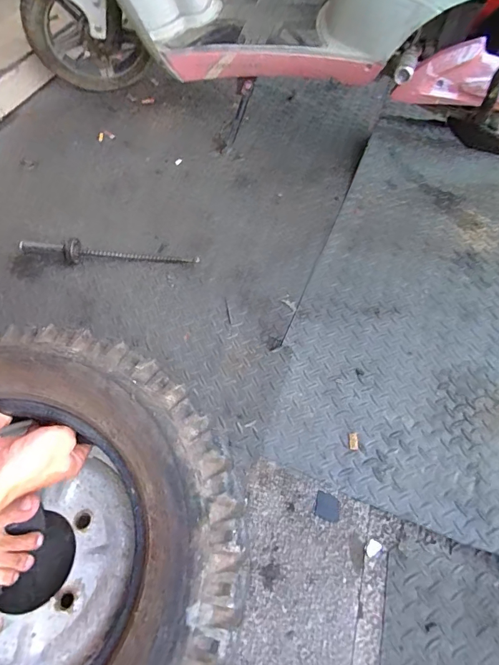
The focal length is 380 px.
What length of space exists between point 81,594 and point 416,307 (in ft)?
2.309

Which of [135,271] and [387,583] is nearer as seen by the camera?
[387,583]

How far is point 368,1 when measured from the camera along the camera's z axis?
67.7cm

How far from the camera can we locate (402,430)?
24.23 inches

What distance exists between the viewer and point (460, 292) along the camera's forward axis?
74.8 centimetres

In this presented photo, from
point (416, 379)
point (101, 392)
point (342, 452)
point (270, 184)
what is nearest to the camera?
point (101, 392)

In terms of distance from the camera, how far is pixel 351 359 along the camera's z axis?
69.1 cm

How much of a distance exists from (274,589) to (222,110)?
3.936 ft

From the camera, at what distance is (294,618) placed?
1.579 ft

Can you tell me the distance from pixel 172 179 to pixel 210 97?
0.375 metres

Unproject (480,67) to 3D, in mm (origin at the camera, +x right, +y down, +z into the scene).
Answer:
(422, -484, 687)

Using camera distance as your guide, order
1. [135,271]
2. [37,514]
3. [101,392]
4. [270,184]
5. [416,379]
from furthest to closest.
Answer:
[270,184] > [135,271] > [416,379] > [37,514] > [101,392]

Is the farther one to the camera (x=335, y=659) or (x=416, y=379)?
(x=416, y=379)

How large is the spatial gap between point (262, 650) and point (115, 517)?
0.245 metres

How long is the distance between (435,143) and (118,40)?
34.17 inches

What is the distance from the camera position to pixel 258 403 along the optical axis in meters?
0.654

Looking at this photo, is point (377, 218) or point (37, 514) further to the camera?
point (377, 218)

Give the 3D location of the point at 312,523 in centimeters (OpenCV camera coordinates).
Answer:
(9.2, 27.6, 54.5)

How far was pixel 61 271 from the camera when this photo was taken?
31.66 inches

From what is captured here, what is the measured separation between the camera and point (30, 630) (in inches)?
16.66

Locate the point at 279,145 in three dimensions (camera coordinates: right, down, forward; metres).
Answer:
(0.082, -0.507, 1.021)

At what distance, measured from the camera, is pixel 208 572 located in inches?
14.73

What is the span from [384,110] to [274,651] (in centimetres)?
121.9
